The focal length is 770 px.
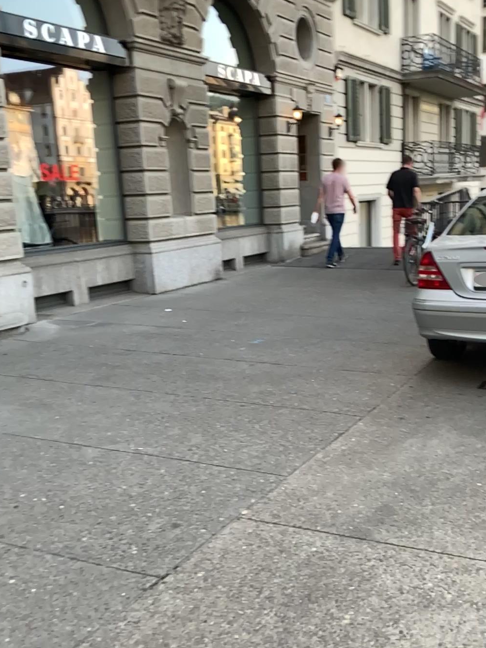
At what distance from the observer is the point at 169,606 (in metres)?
2.75

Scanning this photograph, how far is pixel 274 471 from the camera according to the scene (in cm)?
400

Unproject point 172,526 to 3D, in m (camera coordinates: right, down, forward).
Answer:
(-0.31, 0.90, 3.42)

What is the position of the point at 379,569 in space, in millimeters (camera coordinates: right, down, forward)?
(524, 944, 2902)

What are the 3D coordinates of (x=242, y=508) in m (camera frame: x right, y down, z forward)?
(-0.01, 0.86, 3.57)

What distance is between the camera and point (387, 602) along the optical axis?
2.67 meters

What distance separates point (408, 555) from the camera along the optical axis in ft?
9.85

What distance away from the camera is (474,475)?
3.79 metres

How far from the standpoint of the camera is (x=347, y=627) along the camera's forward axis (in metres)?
2.53

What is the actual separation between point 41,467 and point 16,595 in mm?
1344

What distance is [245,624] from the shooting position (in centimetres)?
260

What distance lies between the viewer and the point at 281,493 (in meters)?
3.71

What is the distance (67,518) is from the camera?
355 centimetres
